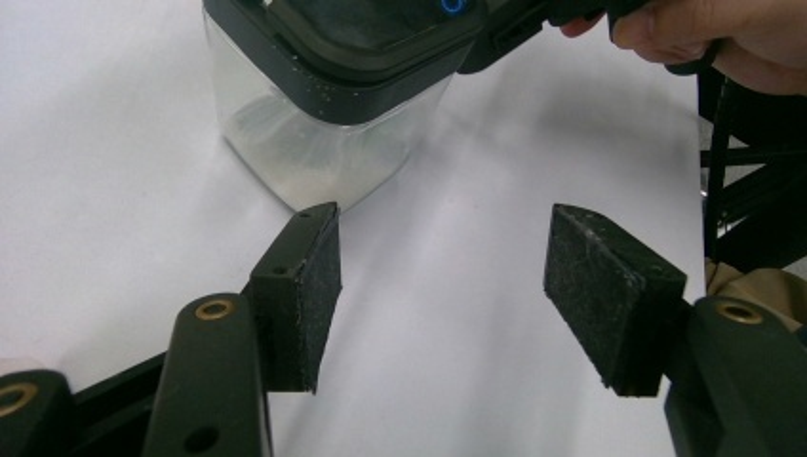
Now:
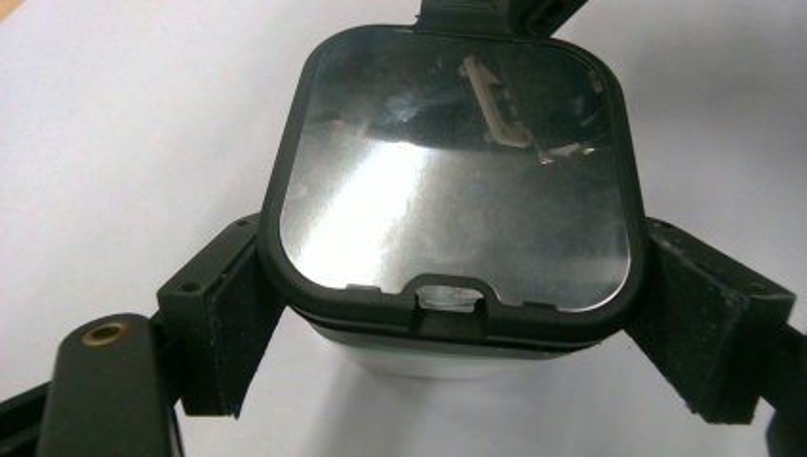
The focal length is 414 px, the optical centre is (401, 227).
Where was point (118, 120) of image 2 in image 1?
out of view
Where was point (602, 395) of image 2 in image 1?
[432, 226]
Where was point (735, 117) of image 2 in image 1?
[547, 71]
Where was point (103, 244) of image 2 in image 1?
out of view
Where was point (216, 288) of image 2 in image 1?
on the gripper
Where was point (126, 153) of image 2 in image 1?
out of view
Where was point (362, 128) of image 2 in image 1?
out of view
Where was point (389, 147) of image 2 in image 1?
out of view
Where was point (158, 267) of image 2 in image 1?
[36, 78]
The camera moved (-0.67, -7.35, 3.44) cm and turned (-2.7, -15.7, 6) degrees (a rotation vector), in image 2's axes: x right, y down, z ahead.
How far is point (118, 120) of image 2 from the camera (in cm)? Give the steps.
In image 1: out of view, so can't triangulate
Estimated depth: about 19.7 cm
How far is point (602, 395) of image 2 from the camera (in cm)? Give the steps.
In image 1: (432, 226)
Lens distortion: small
Without the rotation = (432, 226) rotated by (2.7, 15.7, -6) degrees = (550, 196)
Shift in y = 196 - 395 = -199 px
Pixels from centre = 196 - 227 = -31 px
Depth = (focal length * move down - pixels from centre * move ahead) / shift = (414 * (-7.35) - (-31) * 3.44) / (-199) = (-3042.9 - (-106.64)) / (-199) = -2936.26 / (-199) = 14.8 cm
